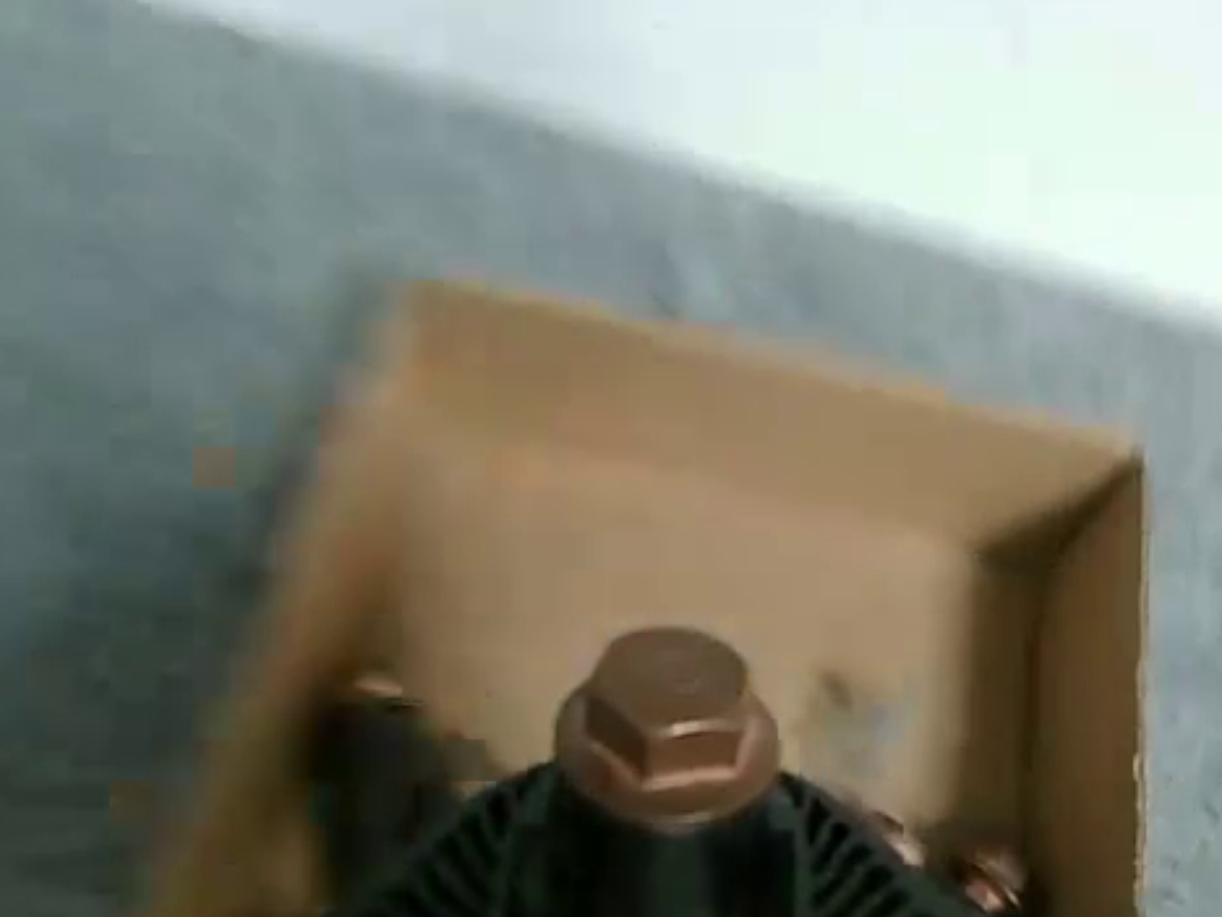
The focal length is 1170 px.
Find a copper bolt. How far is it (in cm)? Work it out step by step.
Pixel: (669, 740)
Opposite edges: (557, 726), (774, 726)
Size in the image = 774 - 557 = 217 px
Physical size ~ 2.1 cm
Distance = focal length * physical size / size in the image = 1170 * 2.1 / 217 = 11.3 cm
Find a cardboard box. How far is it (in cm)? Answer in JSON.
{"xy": [552, 479], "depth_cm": 27.8}
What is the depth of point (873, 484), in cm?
27.1
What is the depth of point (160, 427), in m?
0.275
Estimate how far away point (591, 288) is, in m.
0.315
